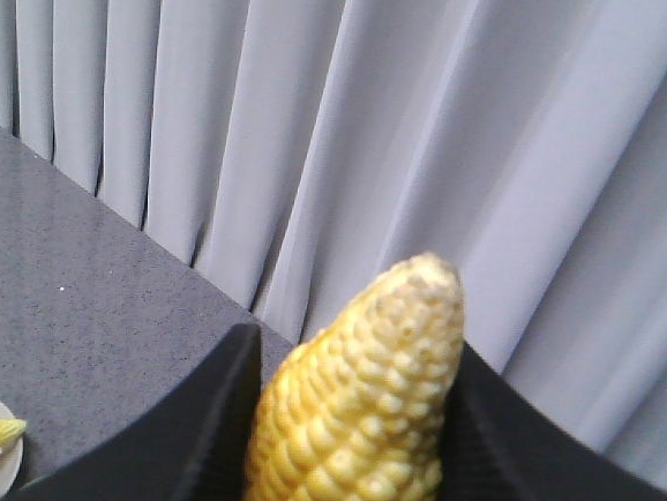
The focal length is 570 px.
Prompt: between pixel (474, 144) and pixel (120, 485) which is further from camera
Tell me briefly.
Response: Of pixel (474, 144) and pixel (120, 485), the camera is farther from pixel (474, 144).

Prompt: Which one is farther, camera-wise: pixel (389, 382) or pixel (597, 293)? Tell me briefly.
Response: In this photo, of pixel (389, 382) and pixel (597, 293), the more distant one is pixel (597, 293).

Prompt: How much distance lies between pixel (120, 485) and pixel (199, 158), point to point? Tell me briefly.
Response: Straight-line distance, pixel (120, 485) to pixel (199, 158): 0.778 m.

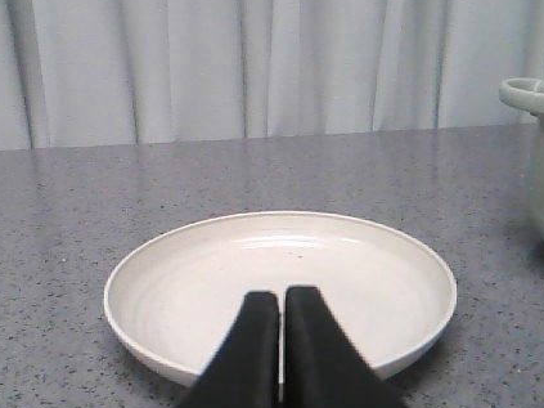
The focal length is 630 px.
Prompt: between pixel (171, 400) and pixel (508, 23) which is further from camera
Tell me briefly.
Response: Of pixel (171, 400) and pixel (508, 23), the camera is farther from pixel (508, 23).

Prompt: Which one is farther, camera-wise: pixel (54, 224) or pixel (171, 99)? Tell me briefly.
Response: In this photo, of pixel (54, 224) and pixel (171, 99), the more distant one is pixel (171, 99).

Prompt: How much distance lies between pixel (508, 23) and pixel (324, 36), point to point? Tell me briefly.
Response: Straight-line distance, pixel (508, 23) to pixel (324, 36): 0.221 m.

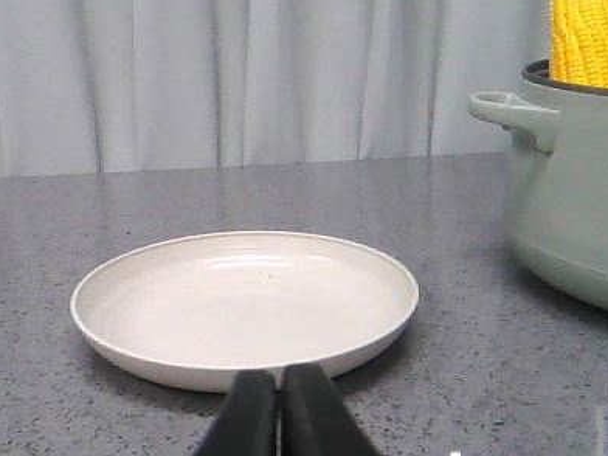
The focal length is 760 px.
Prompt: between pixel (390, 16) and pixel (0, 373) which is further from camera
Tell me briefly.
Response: Of pixel (390, 16) and pixel (0, 373), the camera is farther from pixel (390, 16).

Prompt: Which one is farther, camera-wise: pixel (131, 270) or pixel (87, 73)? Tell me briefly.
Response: In this photo, of pixel (131, 270) and pixel (87, 73), the more distant one is pixel (87, 73).

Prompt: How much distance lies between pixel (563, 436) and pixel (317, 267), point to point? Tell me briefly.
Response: Straight-line distance, pixel (563, 436) to pixel (317, 267): 0.205 m.

